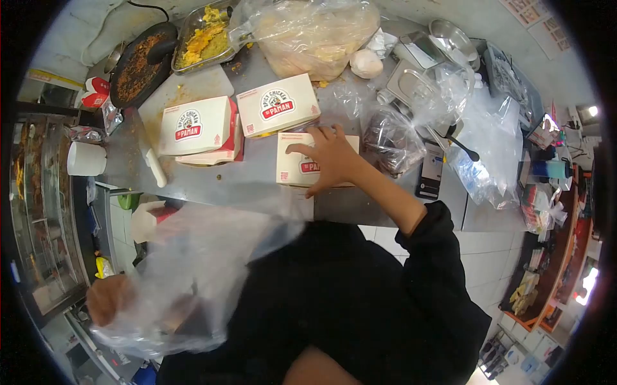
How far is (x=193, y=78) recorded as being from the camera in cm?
44.5

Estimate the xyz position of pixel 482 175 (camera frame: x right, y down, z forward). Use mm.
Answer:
(538, -49, 421)

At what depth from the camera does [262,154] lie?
1.600 ft

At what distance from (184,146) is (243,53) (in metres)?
0.325

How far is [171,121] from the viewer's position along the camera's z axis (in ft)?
1.107

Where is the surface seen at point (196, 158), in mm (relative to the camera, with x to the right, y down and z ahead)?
(-258, -79, 408)

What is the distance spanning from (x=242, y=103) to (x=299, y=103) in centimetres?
12.8

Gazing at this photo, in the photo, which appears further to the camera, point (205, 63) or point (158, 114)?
point (158, 114)

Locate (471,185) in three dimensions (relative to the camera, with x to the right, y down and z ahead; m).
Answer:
(0.502, -0.020, 0.445)

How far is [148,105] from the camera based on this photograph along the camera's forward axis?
0.454 m

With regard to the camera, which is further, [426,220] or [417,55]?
[417,55]

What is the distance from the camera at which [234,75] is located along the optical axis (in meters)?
0.449

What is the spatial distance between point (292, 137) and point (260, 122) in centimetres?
7.6

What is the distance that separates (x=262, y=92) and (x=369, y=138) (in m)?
0.255

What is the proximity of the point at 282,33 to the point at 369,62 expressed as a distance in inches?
8.48

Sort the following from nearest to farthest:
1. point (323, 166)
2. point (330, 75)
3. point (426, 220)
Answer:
1. point (426, 220)
2. point (323, 166)
3. point (330, 75)

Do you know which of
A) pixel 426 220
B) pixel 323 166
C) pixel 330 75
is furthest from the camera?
pixel 330 75

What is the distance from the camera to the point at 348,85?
449 mm

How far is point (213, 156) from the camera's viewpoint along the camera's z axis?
402 millimetres

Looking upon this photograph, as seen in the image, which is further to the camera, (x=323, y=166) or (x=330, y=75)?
(x=330, y=75)

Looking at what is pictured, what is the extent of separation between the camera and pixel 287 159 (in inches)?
16.03

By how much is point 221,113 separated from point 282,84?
0.151 meters

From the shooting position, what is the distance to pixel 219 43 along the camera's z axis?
0.431 metres
